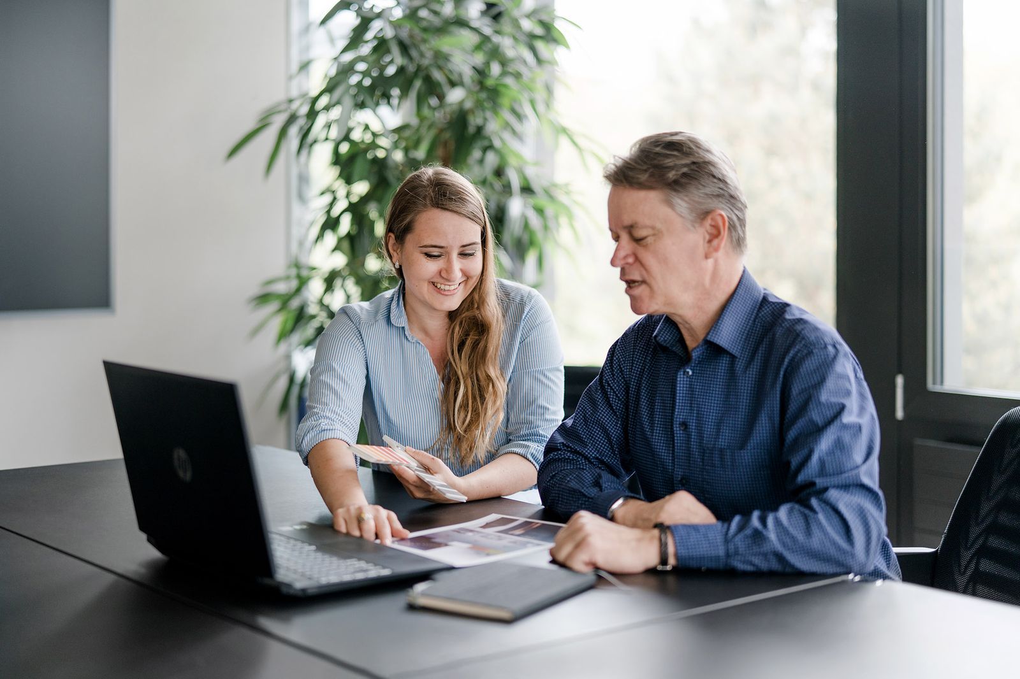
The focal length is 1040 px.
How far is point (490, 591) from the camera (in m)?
1.270
